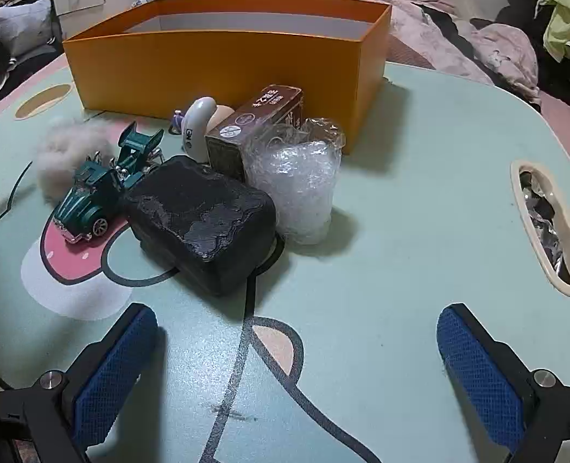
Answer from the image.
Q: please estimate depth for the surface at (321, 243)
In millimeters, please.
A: That's 140 millimeters.
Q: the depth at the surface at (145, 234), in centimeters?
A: It's about 11.9 centimeters away.
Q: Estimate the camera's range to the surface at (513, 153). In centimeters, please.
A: About 18.4 centimeters from the camera.
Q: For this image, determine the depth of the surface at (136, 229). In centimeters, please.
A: Around 12.3 centimeters.
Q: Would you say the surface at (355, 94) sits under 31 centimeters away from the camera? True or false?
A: True.
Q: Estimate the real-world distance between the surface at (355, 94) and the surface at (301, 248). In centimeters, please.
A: Roughly 8.3 centimeters in a straight line.
